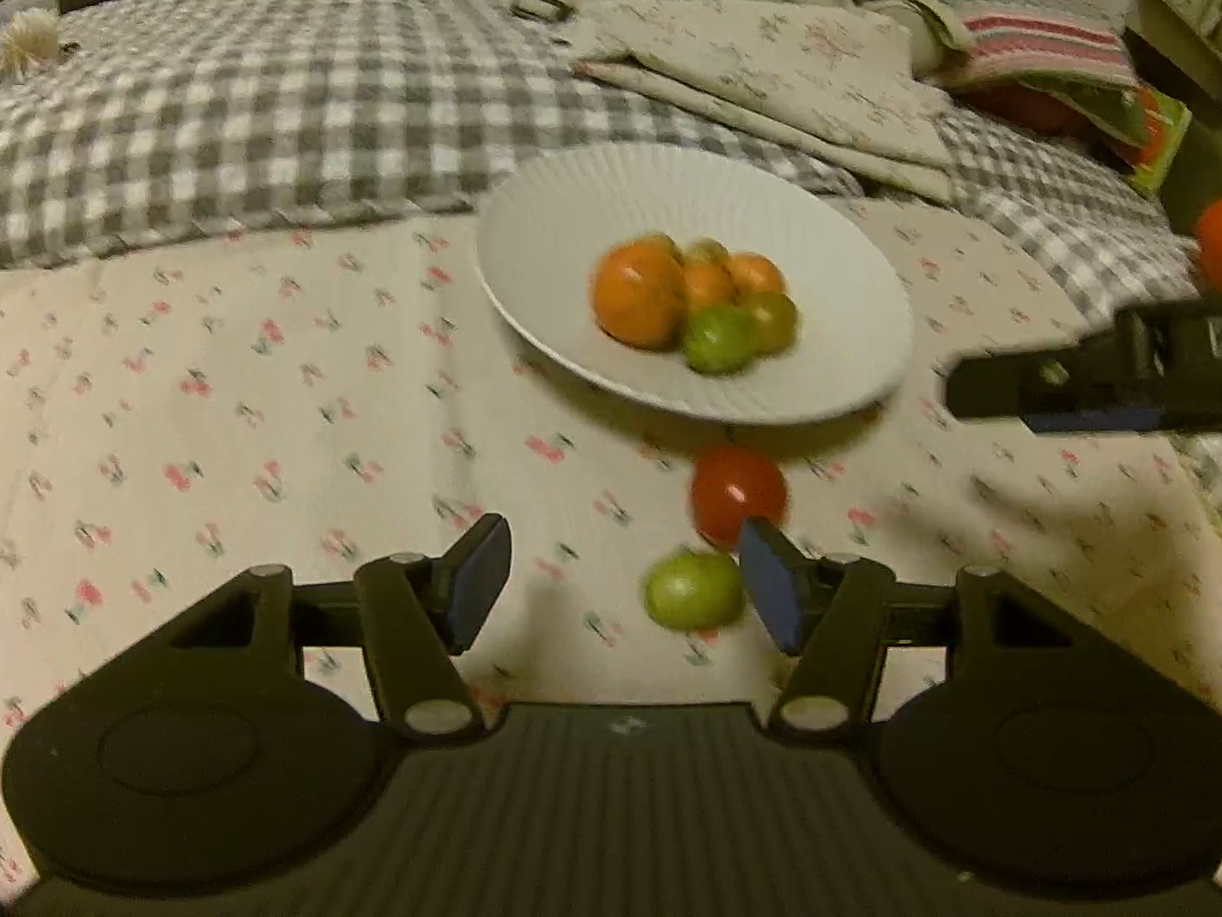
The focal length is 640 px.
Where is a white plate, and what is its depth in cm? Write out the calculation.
Location: (546, 228)
Opposite edges: (479, 223), (912, 344)
Apparent span = √((912 − 479)² + (344 − 223)²) = 450 px
True span ≈ 20.6 cm
Depth = focal length × true span ÷ apparent span = 640 × 20.6 ÷ 450 = 29.3 cm
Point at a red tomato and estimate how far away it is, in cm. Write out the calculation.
Location: (736, 484)
Opposite edges: (692, 515), (778, 469)
Apparent span = √((778 − 692)² + (515 − 469)²) = 98 px
True span ≈ 3.5 cm
Depth = focal length × true span ÷ apparent span = 640 × 3.5 ÷ 98 = 22.9 cm
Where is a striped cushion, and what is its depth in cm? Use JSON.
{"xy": [1037, 27], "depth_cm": 48.7}
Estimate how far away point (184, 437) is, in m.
0.212
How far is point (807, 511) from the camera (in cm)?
24.6
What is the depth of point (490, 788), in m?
0.049
